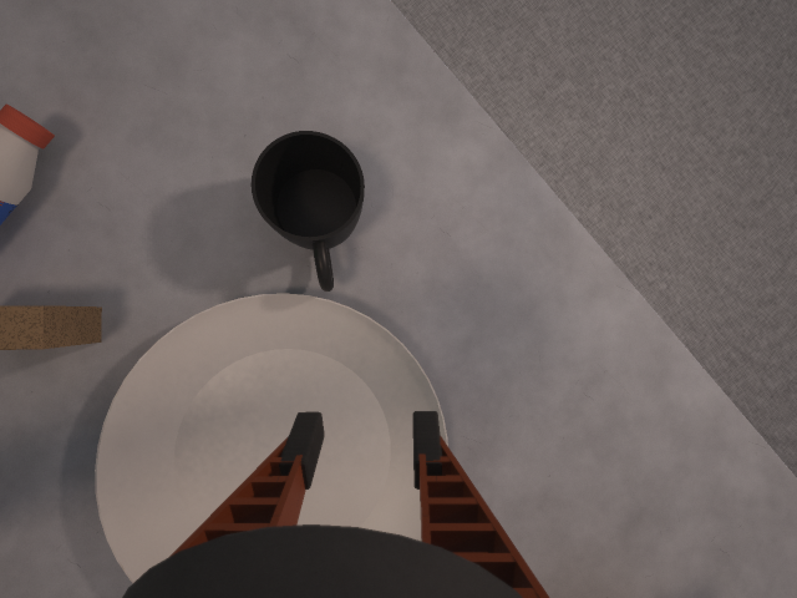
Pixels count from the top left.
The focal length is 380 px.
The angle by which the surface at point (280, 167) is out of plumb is 3°.
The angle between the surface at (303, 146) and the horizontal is 89°.
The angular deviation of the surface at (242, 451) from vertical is 90°.
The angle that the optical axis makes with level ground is 83°.
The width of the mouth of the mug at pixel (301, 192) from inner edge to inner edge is 7.2 centimetres.
